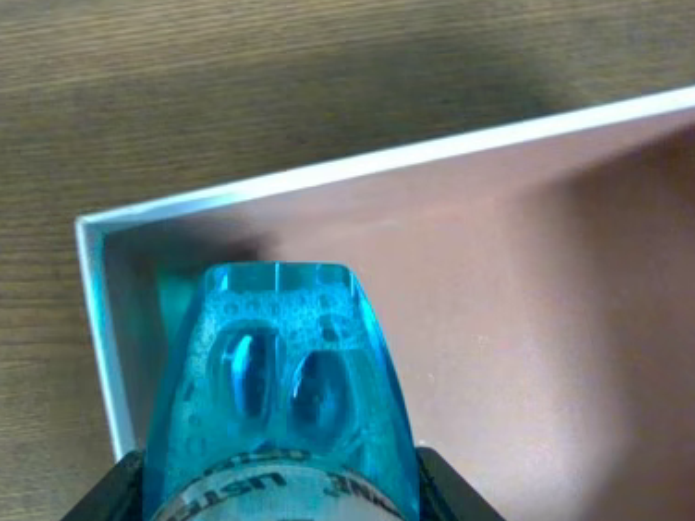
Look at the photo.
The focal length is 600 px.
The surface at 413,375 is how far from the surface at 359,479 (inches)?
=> Approximately 6.2 inches.
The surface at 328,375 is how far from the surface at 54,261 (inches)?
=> Approximately 6.9 inches.
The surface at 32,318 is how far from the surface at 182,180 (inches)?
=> Approximately 3.0 inches.
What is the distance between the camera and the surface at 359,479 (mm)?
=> Approximately 75 millimetres.
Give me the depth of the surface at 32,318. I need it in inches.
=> Approximately 8.5 inches.
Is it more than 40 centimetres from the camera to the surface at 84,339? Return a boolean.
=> False
